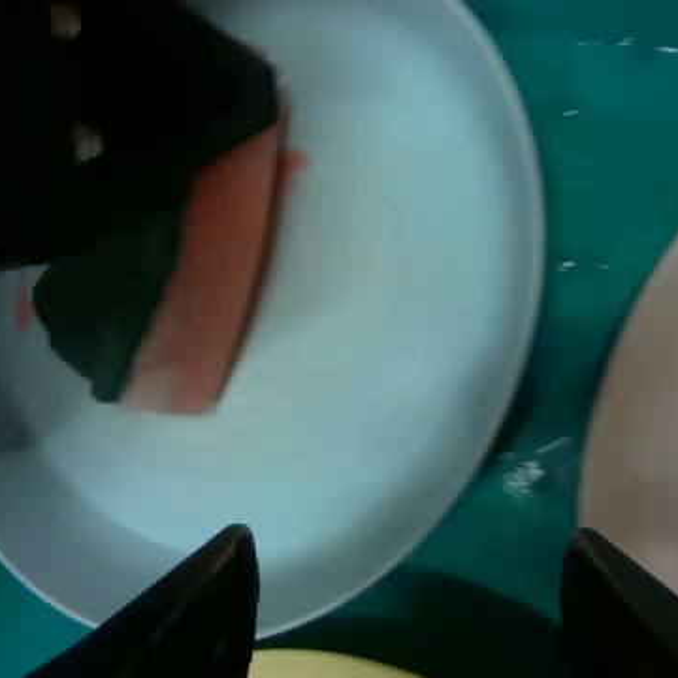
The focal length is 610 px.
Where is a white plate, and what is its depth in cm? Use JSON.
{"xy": [330, 458], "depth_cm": 15.4}
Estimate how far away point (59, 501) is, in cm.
17.7
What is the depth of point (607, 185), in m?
0.144
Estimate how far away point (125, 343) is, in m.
0.147
